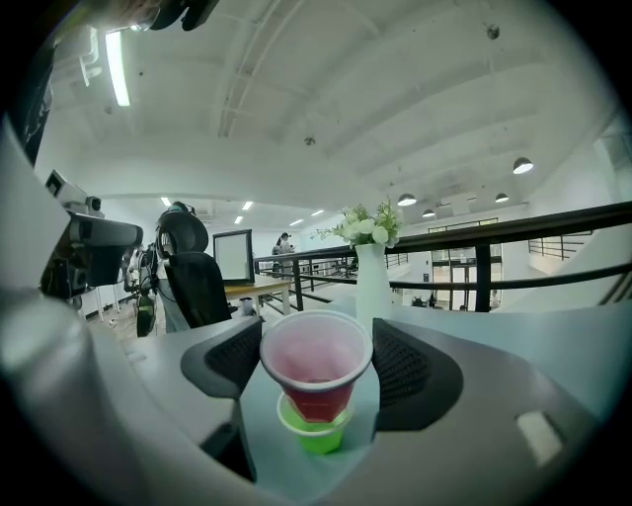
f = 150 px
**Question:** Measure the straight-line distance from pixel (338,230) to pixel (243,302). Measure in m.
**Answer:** 2.82 m

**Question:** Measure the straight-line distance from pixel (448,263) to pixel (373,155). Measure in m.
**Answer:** 5.87 m

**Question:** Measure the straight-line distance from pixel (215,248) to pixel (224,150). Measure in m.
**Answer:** 2.26 m

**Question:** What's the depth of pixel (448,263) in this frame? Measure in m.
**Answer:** 5.51 m

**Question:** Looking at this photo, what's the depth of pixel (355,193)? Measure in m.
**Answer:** 4.78 m

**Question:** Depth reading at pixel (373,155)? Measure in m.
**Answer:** 3.53 m

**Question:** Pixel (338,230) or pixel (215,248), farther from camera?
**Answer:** pixel (215,248)

